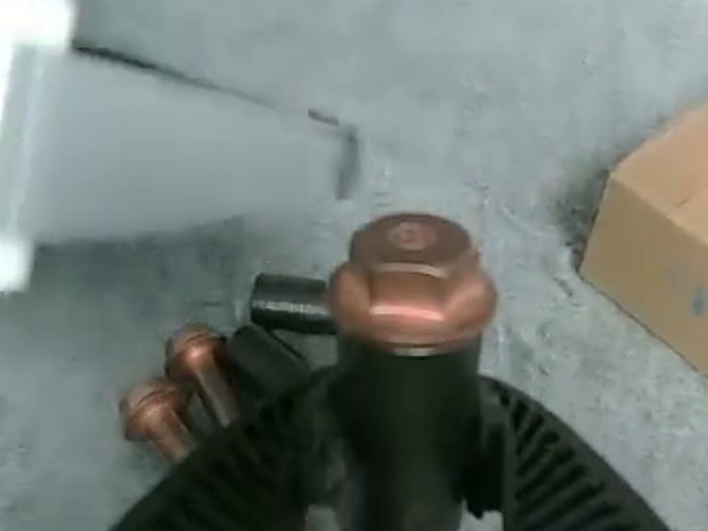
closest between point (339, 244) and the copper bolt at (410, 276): The copper bolt at (410, 276)
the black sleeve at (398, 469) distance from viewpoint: 4 inches
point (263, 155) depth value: 6 inches
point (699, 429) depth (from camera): 10 inches
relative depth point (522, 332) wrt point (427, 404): 7 inches
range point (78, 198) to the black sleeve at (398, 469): 2 inches
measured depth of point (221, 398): 10 inches
